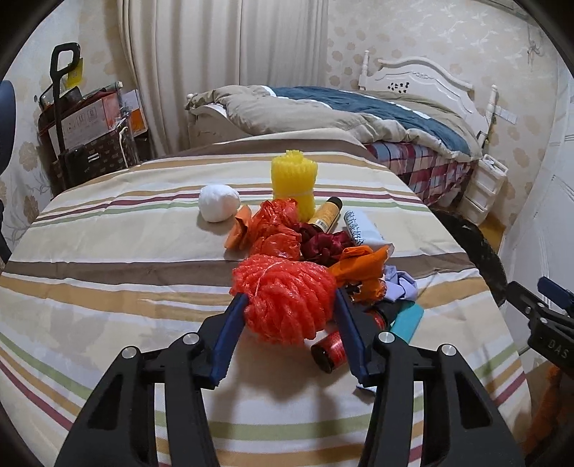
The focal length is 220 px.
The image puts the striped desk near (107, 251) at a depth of one hundred ninety-five millimetres.
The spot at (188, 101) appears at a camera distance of one thousand two hundred ninety-three millimetres.
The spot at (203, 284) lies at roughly one hundred seventy-nine millimetres from the camera.
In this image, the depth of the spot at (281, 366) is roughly one hundred thirty-four millimetres.
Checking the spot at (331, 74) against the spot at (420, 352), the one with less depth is the spot at (420, 352).
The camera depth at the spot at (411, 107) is one thousand four hundred thirty-one millimetres.
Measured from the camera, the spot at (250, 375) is one hundred twenty-seven millimetres away.
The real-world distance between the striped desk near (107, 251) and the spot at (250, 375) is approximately two hundred fourteen millimetres.
